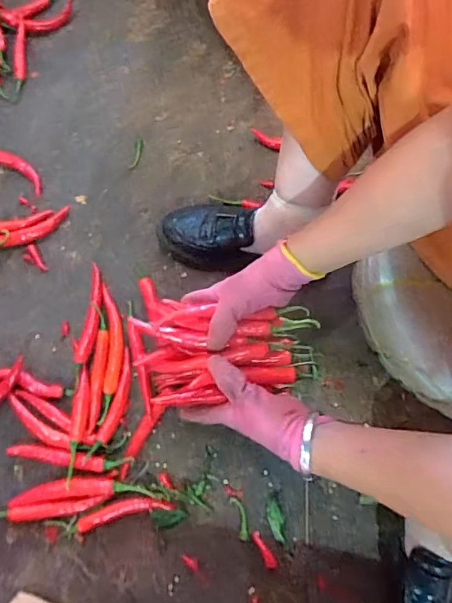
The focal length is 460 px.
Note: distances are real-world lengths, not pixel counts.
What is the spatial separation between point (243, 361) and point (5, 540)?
378mm

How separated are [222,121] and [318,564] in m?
0.64

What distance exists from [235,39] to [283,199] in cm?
18.7

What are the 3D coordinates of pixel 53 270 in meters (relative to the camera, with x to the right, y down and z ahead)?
(-0.259, -0.048, 0.675)

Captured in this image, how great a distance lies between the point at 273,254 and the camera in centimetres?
50.5

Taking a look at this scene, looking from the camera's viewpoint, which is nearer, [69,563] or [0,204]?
[69,563]

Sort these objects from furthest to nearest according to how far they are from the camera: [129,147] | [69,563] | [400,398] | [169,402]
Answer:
[129,147], [400,398], [69,563], [169,402]

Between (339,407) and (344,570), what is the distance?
0.19 metres

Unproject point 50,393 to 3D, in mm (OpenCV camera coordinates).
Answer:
(-238, 123, 621)

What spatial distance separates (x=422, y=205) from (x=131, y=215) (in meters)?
0.44

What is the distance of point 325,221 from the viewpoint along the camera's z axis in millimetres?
453

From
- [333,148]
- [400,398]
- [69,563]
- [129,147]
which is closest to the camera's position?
[333,148]

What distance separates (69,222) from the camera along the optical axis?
2.255 feet

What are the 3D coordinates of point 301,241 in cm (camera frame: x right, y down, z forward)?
(7.6, -6.2, 47.2)

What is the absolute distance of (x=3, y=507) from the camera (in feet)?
1.93

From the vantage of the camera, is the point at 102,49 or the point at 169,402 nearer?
the point at 169,402

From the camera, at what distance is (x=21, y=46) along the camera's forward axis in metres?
0.74

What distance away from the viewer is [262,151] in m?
0.72

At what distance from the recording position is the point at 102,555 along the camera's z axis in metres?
0.59

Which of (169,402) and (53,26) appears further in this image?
(53,26)

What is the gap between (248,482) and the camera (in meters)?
0.61

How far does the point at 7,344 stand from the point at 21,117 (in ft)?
1.25

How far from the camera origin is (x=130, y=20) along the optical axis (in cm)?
78.7
